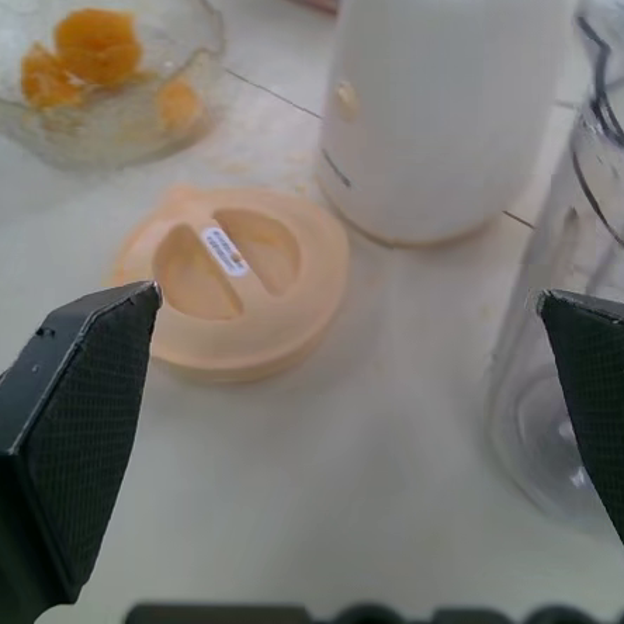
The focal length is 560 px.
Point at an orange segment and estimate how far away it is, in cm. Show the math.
Location: (99, 48)
Edge pixels: (56, 47), (141, 47)
Size in the image = 141 − 56 = 85 px
Actual size ≈ 6.1 cm
Depth = focal length × actual size / size in the image = 560 × 6.1 / 85 = 40.2 cm
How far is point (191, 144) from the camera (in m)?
0.394
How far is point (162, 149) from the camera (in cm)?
39.1
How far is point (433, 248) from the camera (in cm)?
33.1
